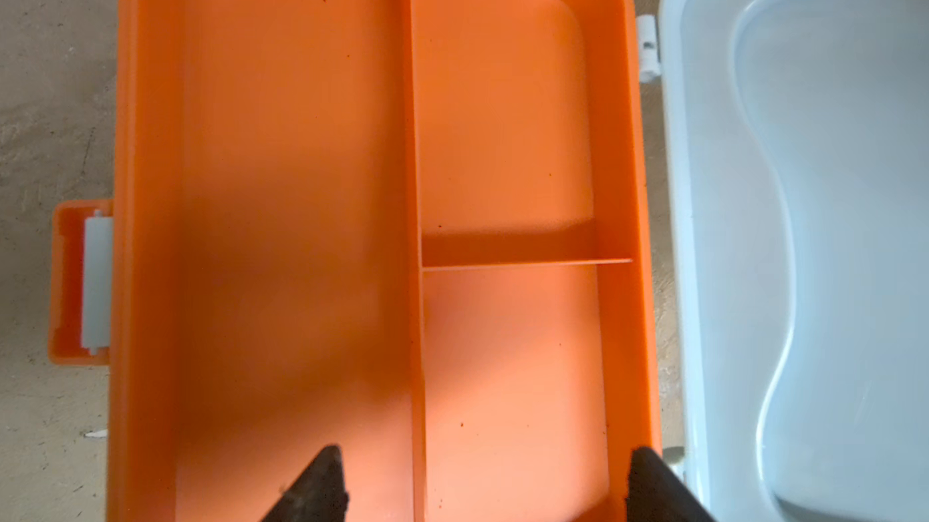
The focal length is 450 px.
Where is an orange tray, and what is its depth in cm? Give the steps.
Location: (381, 257)
Edges: (56, 250), (648, 252)
Size in pixels = √((648 − 56)² + (252 − 250)²) = 592 px
Real size ≈ 18.1 cm
Distance from the camera = focal length × real size ÷ size in pixels = 450 × 18.1 ÷ 592 = 13.8 cm
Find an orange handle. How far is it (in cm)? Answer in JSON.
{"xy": [69, 352], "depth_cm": 12.7}
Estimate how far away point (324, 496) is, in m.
0.079
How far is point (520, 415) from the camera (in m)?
0.159
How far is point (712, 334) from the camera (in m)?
0.156
